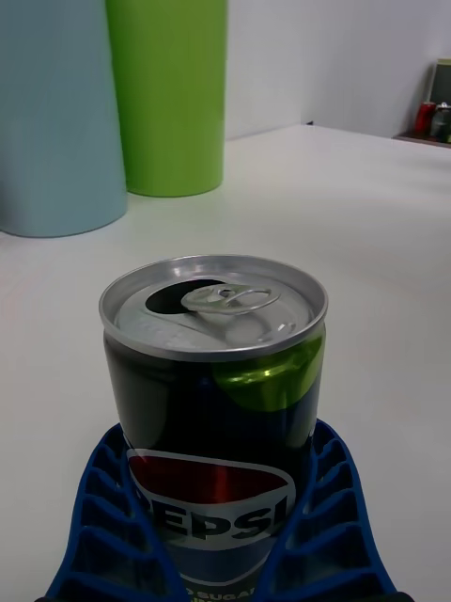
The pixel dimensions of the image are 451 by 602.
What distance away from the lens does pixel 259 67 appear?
71.0cm

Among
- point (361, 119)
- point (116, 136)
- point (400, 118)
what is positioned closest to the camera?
point (116, 136)

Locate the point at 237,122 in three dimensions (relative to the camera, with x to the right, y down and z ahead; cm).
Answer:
(2.6, -35.7, 72.9)

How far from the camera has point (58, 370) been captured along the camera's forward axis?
0.757 feet

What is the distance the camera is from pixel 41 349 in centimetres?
24.5

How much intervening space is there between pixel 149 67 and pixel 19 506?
0.41 meters

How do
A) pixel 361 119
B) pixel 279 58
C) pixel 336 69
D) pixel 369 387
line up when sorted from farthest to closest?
pixel 361 119, pixel 336 69, pixel 279 58, pixel 369 387

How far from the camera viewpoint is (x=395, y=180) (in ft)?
1.82

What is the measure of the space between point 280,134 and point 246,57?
6.74 inches

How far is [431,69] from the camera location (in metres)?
1.34

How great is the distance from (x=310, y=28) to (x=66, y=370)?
2.839 ft

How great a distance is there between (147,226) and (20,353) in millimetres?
208

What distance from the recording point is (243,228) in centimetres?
40.5

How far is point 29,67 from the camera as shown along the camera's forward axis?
294mm

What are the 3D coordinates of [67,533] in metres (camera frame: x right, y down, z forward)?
(-0.067, 0.098, 0.155)

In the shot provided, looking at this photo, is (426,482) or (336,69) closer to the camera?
(426,482)

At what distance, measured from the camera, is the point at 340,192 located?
0.50 m

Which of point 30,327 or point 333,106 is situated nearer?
point 30,327

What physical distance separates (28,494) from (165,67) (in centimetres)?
40.7

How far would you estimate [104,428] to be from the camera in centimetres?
19.7

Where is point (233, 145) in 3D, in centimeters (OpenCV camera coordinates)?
(1.8, -30.3, 70.7)

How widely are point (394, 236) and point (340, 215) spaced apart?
69 mm

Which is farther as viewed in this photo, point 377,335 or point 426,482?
point 377,335
